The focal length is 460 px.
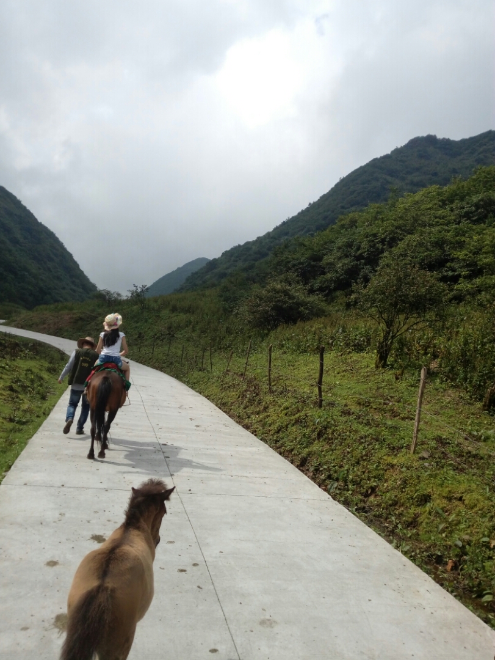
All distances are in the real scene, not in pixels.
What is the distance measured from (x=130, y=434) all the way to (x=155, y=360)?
1687cm

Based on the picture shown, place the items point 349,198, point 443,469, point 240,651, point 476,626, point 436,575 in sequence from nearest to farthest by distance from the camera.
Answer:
point 240,651 → point 476,626 → point 436,575 → point 443,469 → point 349,198

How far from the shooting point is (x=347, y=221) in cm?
3847

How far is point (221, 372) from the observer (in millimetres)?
16375

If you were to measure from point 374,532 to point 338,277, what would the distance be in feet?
81.3

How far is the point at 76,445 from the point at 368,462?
418cm

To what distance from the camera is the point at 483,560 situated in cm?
436

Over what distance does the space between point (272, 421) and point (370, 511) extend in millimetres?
3973

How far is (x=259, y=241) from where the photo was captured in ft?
232

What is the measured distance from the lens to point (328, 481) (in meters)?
6.61

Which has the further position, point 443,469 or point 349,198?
point 349,198

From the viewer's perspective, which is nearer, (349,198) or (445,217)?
(445,217)

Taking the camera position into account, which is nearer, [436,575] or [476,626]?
[476,626]

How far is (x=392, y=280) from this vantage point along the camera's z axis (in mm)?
11719

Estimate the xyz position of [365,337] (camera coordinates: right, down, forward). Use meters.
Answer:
(3.57, 0.23, 13.82)

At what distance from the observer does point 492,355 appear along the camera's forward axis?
30.0 ft

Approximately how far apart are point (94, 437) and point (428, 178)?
7631 centimetres

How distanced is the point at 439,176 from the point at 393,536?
247 ft

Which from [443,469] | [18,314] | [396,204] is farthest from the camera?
[18,314]

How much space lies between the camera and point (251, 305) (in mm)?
22672

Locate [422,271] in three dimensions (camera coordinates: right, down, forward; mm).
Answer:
(4643, -1561, 12156)

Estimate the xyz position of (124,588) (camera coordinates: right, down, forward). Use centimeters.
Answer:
(-54, 114, 203)

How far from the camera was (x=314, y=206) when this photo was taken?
78875mm
